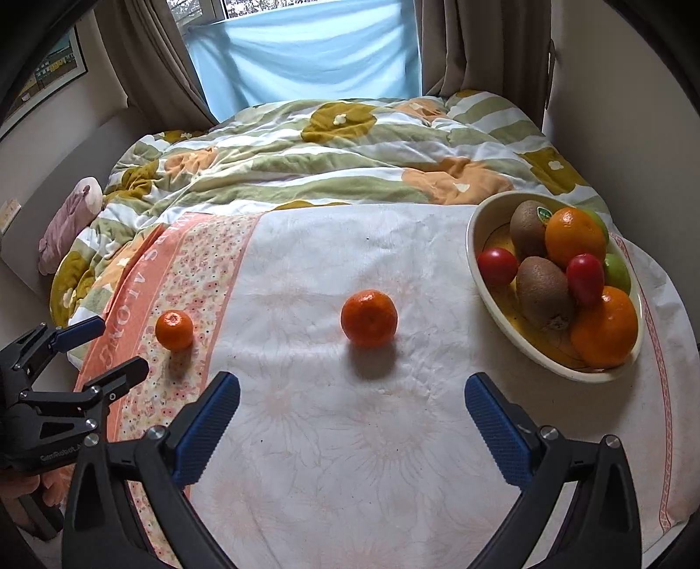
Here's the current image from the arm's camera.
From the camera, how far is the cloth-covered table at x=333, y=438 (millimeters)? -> Estimated at 159 mm.
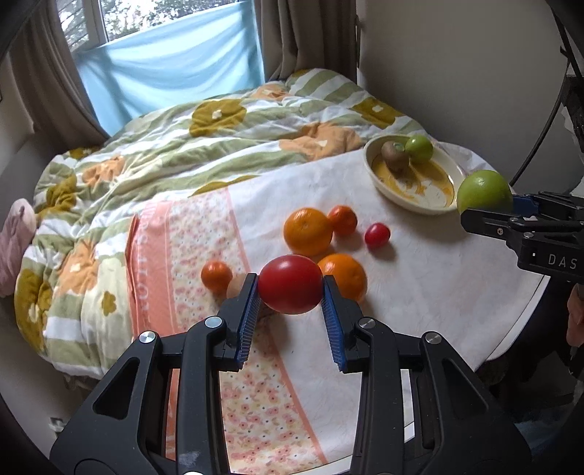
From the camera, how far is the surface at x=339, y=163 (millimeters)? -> Estimated at 382 mm.
